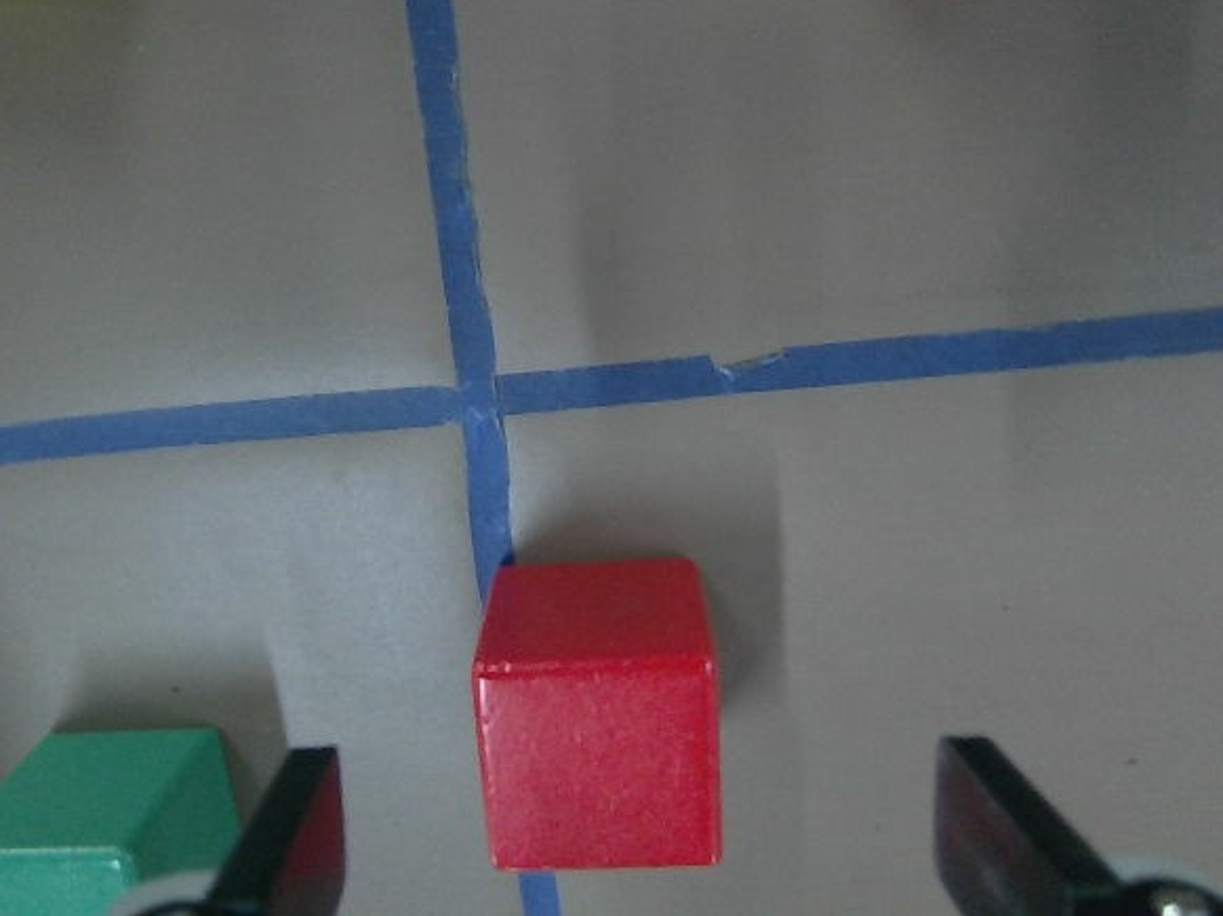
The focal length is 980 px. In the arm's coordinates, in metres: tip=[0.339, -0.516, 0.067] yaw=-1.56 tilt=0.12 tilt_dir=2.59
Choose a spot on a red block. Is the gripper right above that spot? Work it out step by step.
Red block: at (594, 689)
Going straight down, the gripper lands at: (630, 666)
Gap right in the image ≈ -0.007 m
Gap up in the image ≈ -0.005 m
Image right, in the arm's axes = (cos(yaw), sin(yaw)) = (cos(-1.56), sin(-1.56)) = (0.011, -1.000)
Image up, in the arm's axes = (-sin(yaw), cos(yaw)) = (1.000, 0.011)
Move = gap right × image right + gap up × image up = -0.007 × (0.011, -1.000) + (-0.005) × (1.000, 0.011) = (-0.005, 0.007) m
Goal = tip + move = (0.339, -0.516) + (-0.005, 0.007) = (0.334, -0.509) m
Distance to move = √((-0.005)² + 0.007²) = 0.009 m
Lined up (within 0.02 m)? 0.009 < 0.02, so yes
